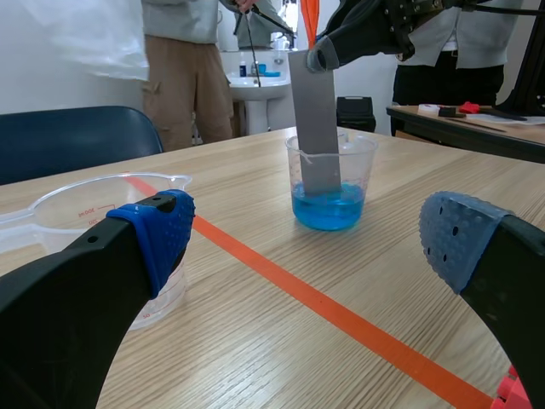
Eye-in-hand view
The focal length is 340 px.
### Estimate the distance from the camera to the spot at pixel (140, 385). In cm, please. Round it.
Roughly 19 centimeters from the viewpoint.

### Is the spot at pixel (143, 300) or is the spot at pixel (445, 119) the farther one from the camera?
That's the spot at pixel (445, 119).

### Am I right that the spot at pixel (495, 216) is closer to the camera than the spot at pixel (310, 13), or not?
yes

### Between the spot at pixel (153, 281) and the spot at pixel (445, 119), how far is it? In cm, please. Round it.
Roughly 91 centimeters in a straight line.

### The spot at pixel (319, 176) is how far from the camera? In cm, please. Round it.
The depth is 32 centimeters.

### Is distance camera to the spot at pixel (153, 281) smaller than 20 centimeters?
yes

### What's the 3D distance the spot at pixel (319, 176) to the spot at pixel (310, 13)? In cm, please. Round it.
They're about 18 centimeters apart.

